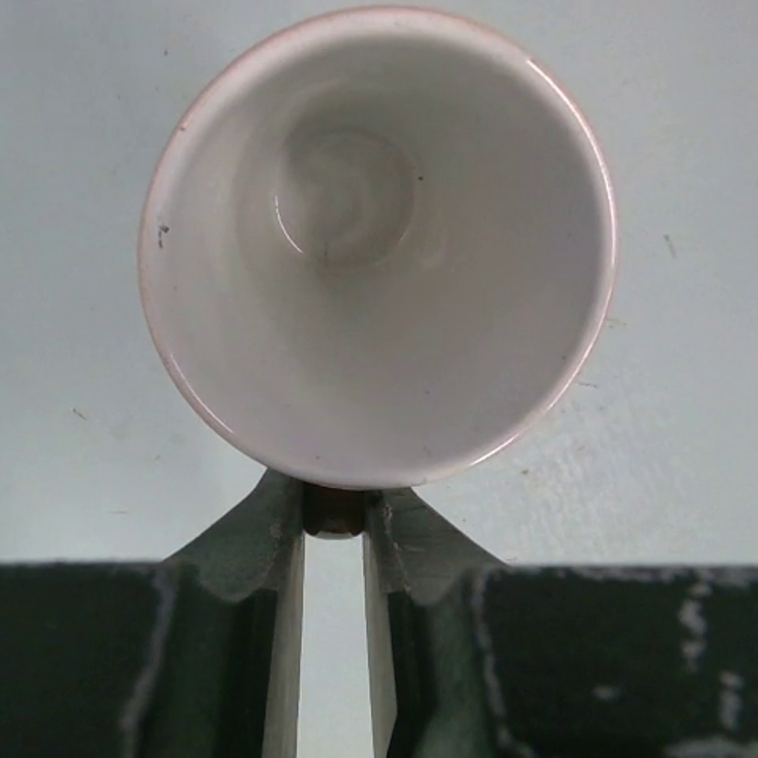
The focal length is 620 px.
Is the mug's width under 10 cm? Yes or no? yes
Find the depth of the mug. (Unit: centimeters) Its depth is about 16.5 cm.
